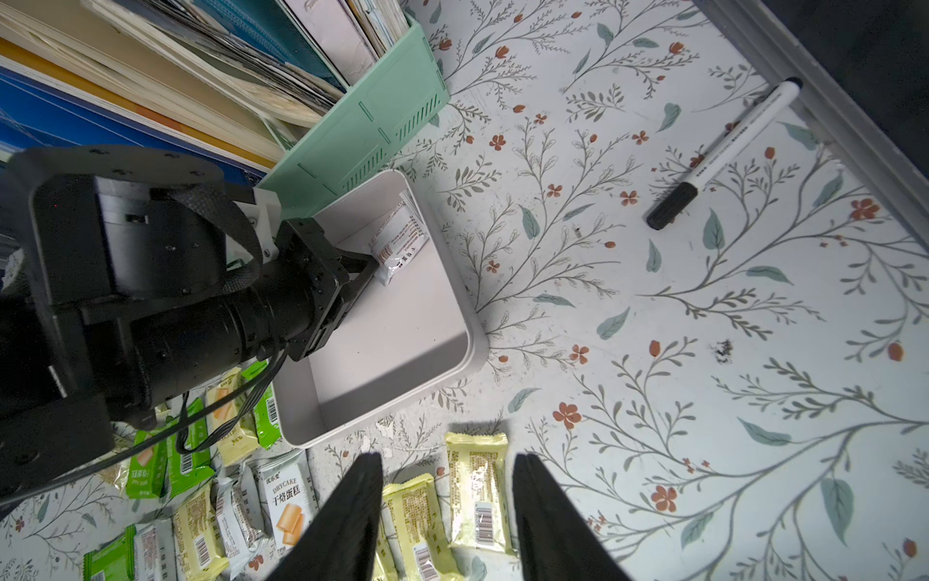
(1) Tell me how much farther the gripper must advance to line up with the whitish foil packet @ (399, 236).
A) 12.8 cm B) 25.4 cm C) 50.4 cm D) 6.4 cm
Solution: B
(2) Tell me the sideways offset of the whitish foil packet @ (399, 236) relative to the end effector.
A) 5.4 cm left B) 5.4 cm right
Solution: A
